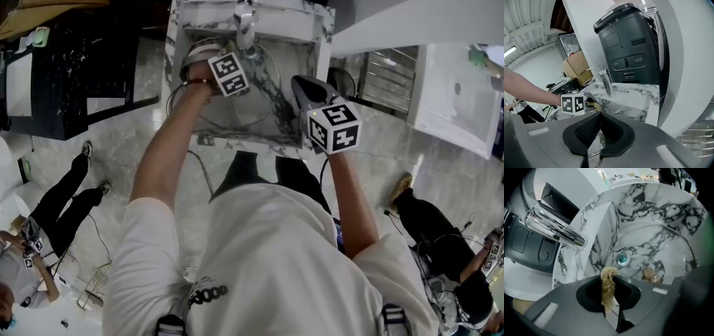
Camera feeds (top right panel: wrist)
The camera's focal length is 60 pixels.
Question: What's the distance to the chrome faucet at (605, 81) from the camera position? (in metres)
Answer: I'd estimate 0.282 m.

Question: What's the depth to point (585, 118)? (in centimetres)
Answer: Roughly 7.6 cm from the viewpoint.

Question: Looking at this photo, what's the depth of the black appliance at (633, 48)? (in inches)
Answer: About 17.8 in.

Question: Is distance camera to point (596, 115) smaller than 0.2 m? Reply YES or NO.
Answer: YES

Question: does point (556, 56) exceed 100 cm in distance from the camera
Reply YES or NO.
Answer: YES

